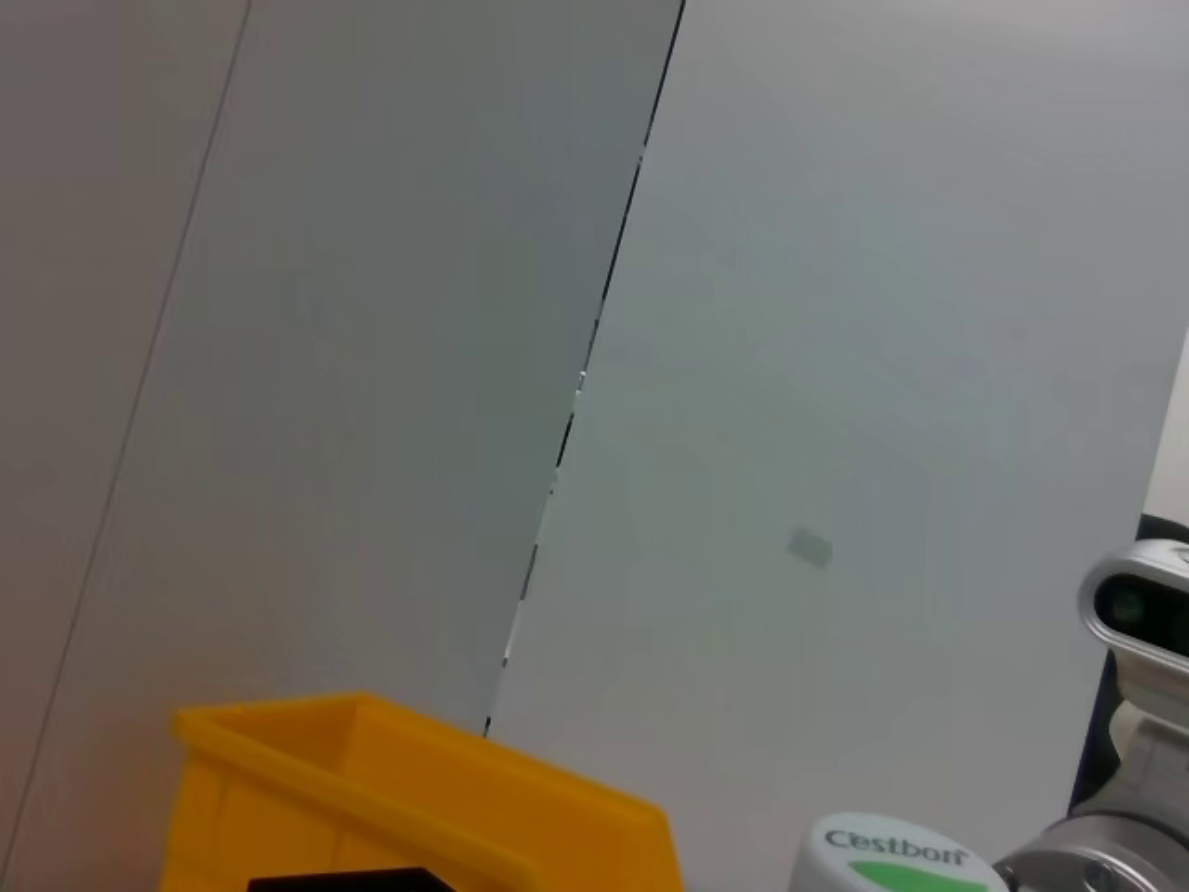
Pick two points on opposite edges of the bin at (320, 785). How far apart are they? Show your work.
True span ≈ 19.7 cm
Opposite edges: (179, 793), (617, 793)
Span in pixels = 617 − 179 = 438 px
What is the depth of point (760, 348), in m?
0.82
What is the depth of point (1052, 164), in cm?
77.5
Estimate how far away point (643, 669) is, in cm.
82.0
